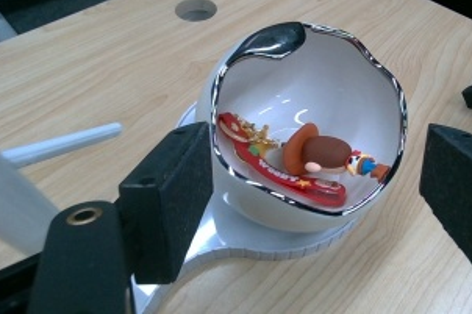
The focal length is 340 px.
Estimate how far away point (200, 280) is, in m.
0.23
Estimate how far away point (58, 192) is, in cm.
25.4
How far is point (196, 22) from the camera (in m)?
0.40
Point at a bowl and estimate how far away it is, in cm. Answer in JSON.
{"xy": [302, 107], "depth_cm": 27.1}
